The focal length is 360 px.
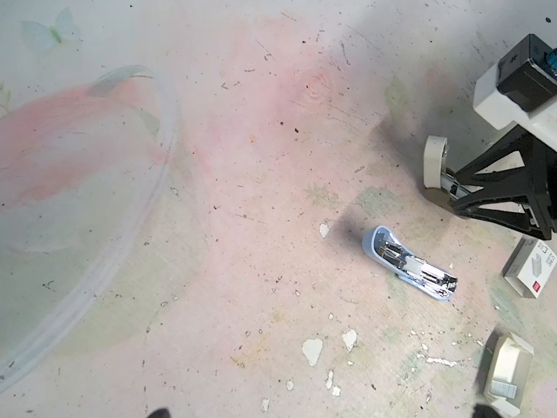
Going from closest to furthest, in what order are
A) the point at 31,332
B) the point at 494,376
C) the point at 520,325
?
the point at 31,332, the point at 494,376, the point at 520,325

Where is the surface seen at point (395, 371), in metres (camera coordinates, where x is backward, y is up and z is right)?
(-0.311, -0.137, 0.107)

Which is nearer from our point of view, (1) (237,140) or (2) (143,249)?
(2) (143,249)

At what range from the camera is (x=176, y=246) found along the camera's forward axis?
312 mm

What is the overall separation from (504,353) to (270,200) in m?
0.27

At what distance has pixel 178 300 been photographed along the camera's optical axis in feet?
0.99

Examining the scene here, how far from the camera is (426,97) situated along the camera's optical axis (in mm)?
392

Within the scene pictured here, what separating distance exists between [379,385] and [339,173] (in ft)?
0.61

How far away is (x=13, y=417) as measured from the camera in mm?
268

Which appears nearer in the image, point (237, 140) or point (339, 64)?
point (237, 140)

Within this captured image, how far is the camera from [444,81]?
40.2 cm

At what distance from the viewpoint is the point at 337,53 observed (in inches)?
15.24

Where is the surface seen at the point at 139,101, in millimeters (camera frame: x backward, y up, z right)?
(-339, 89, -122)

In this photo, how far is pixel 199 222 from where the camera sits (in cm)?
32.0

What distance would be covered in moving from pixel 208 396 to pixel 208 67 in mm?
273

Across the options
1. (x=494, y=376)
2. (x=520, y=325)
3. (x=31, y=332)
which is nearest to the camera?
(x=31, y=332)

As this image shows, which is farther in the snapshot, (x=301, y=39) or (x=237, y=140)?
(x=301, y=39)

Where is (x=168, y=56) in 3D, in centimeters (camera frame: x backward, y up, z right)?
(-35.5, 13.3, -10.1)

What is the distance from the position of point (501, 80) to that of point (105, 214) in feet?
1.01

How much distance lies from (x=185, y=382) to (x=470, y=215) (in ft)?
0.92

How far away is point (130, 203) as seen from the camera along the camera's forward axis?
1.035ft

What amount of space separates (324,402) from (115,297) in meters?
0.19

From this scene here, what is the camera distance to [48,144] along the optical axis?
1.045 feet
